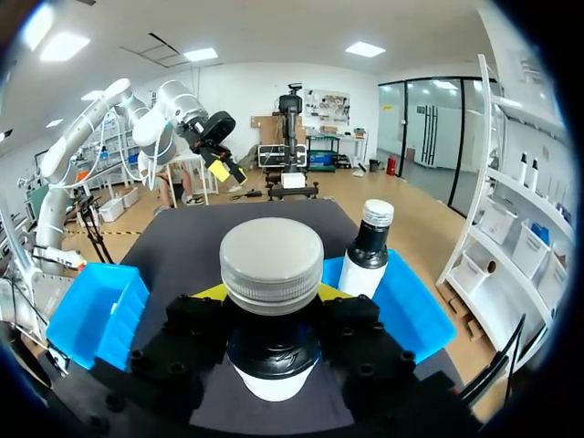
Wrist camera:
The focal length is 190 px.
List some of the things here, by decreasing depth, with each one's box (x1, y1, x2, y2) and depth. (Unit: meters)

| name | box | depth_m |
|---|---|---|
| cardboard box | [319, 125, 338, 134] | 4.186 |
| white pegboard | [303, 89, 350, 126] | 3.933 |
| cardboard box | [251, 116, 306, 145] | 3.819 |
| red fire extinguisher | [386, 156, 397, 176] | 3.751 |
| white storage bin | [121, 187, 139, 208] | 2.466 |
| blue plastic bin | [322, 250, 456, 363] | 0.259 |

